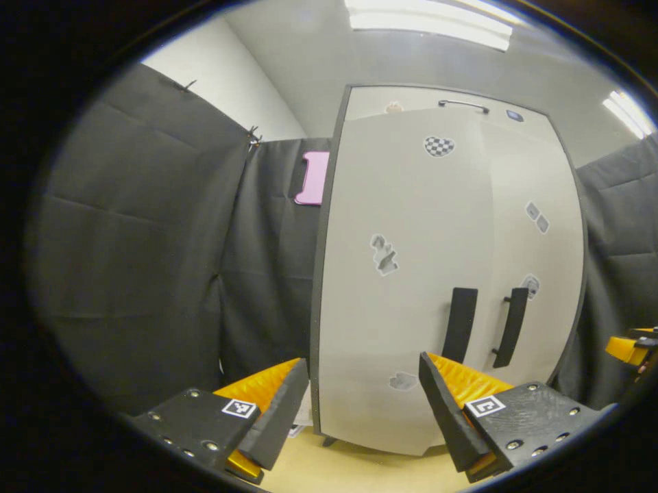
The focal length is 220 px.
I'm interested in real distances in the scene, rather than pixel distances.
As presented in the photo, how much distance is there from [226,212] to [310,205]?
46.1 cm

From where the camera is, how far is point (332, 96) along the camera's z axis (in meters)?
1.937

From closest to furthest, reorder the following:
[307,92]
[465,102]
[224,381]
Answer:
[465,102]
[224,381]
[307,92]

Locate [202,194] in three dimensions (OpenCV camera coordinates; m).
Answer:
(-0.630, -0.285, 0.921)

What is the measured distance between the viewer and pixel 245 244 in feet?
3.442

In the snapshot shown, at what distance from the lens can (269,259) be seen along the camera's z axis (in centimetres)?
102.5

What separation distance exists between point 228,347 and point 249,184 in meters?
0.988

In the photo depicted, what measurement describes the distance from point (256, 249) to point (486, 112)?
108.3cm

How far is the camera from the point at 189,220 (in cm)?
85.7

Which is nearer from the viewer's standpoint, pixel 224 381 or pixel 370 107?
pixel 370 107

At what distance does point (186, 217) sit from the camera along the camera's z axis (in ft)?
2.751

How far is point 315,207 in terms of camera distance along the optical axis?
1.039 metres

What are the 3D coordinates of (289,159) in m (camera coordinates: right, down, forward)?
(-0.231, -0.547, 1.118)

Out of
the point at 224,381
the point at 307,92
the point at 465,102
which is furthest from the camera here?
the point at 307,92

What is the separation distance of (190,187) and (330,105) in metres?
2.110

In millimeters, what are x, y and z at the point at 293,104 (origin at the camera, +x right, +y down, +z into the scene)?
(-499, -1951, 2113)

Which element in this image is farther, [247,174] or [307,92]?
[307,92]

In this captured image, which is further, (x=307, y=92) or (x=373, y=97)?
(x=307, y=92)

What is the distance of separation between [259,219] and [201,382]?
1.001 metres

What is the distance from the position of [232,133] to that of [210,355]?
137.7 centimetres

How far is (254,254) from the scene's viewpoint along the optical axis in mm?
1032

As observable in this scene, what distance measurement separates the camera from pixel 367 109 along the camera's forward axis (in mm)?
397

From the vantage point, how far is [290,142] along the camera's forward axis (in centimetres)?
114.6
